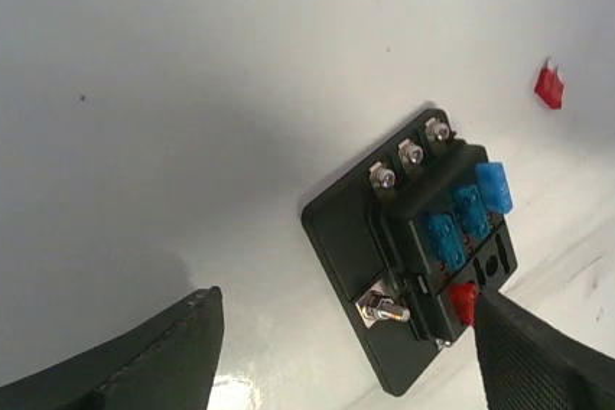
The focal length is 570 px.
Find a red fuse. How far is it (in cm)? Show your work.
Location: (547, 88)
Endpoints: (547, 105), (551, 63)
Apparent span = √((551 − 547)² + (105 − 63)²) = 42 px
Physical span ≈ 2.0 cm
Depth = focal length × physical span ÷ apparent span = 570 × 2.0 ÷ 42 = 27.1 cm
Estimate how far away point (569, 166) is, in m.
0.282
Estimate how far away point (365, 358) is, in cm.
20.5
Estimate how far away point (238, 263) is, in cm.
16.4
